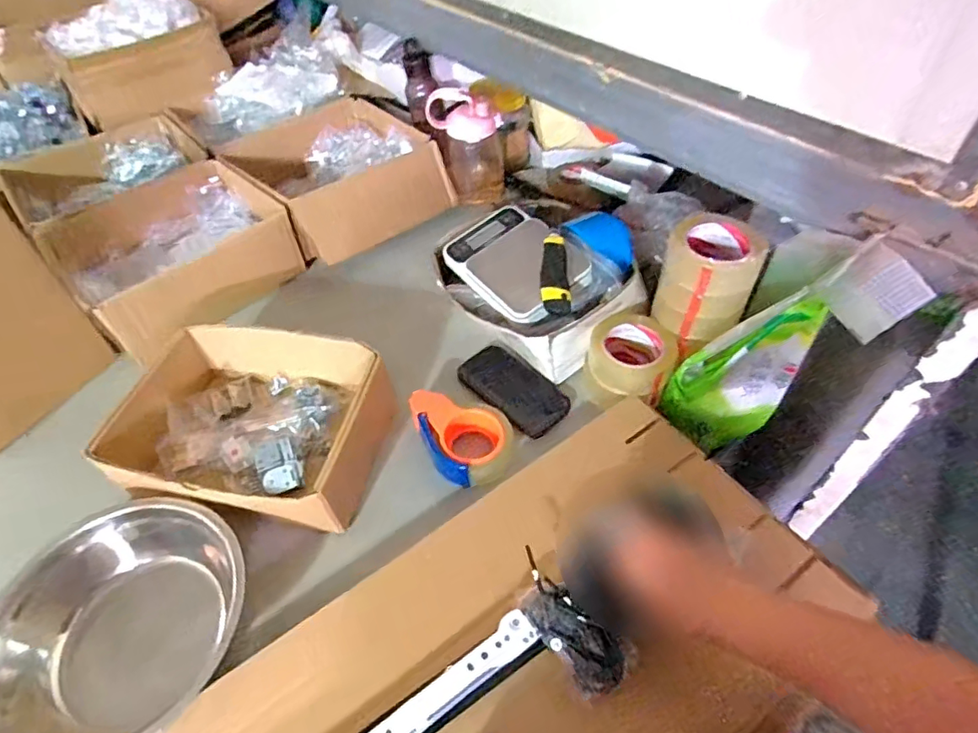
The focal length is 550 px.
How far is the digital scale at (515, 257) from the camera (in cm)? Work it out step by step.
Opposite edges: (456, 234), (546, 316)
Actual size ≈ 18.4 cm
Size in pixels = √((546 − 456)² + (316 − 234)²) = 122 px
Distance from the camera = focal length × actual size ÷ size in pixels = 550 × 18.4 ÷ 122 = 83.0 cm
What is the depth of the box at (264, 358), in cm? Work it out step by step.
Opposite edges: (124, 397), (382, 451)
Actual size ≈ 34.2 cm
Size in pixels = √((382 − 124)² + (451 − 397)²) = 264 px
Distance from the camera = focal length × actual size ÷ size in pixels = 550 × 34.2 ÷ 264 = 71.2 cm
